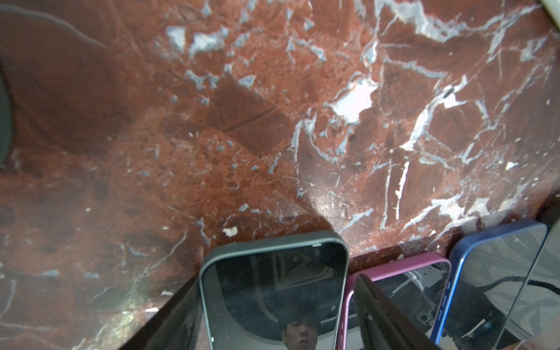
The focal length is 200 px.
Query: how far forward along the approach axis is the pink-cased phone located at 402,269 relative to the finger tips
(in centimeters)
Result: About 1.4cm.
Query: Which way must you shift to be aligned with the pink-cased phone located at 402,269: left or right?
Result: Right.
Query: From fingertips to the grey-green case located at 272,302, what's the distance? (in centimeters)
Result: About 1.0cm.
